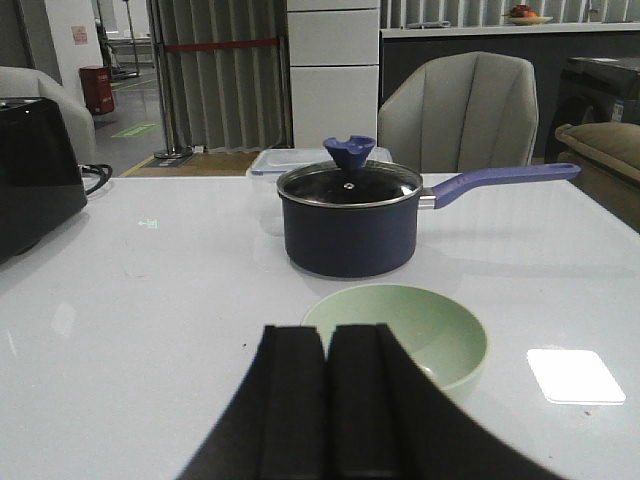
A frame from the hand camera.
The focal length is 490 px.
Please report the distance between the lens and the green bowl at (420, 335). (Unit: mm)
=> 414 mm
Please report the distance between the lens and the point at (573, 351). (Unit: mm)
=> 425 mm
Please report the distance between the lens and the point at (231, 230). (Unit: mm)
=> 692 mm
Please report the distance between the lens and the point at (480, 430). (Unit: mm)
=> 76 mm
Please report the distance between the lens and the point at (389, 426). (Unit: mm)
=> 83 mm
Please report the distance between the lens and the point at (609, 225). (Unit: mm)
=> 670 mm
